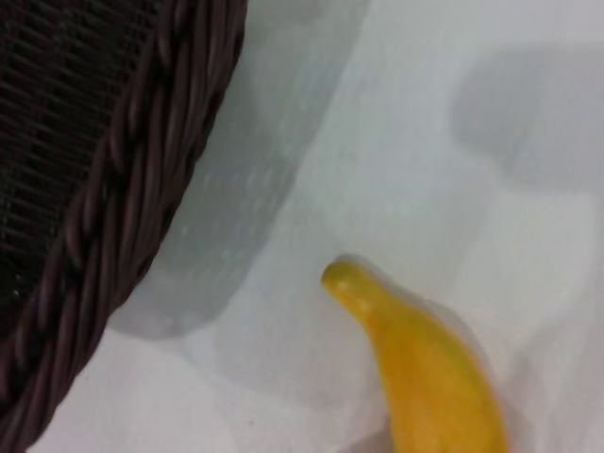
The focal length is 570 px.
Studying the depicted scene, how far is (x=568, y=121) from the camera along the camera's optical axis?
9.47 inches

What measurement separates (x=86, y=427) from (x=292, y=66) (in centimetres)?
18.0

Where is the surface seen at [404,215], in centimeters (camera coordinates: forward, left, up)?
(24.4, -4.1, 0.5)

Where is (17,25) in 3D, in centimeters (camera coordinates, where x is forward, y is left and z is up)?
(22.4, 11.3, 7.9)

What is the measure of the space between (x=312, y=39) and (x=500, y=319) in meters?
0.143

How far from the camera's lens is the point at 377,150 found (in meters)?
0.243

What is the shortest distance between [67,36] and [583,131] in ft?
0.697

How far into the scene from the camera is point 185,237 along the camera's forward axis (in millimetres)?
249

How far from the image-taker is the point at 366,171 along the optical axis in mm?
244

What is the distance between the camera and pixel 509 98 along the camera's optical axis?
0.241 meters

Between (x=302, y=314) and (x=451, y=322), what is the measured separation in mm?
63

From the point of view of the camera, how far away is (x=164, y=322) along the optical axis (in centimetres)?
25.0

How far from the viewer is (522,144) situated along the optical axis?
24.1cm

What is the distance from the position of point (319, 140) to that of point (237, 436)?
5.22 inches

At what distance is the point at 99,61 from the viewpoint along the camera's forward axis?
0.746ft

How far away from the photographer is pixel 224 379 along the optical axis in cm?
24.9

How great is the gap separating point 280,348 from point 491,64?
0.150 m

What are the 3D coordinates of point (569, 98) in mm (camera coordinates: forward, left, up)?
(240, -109, 54)
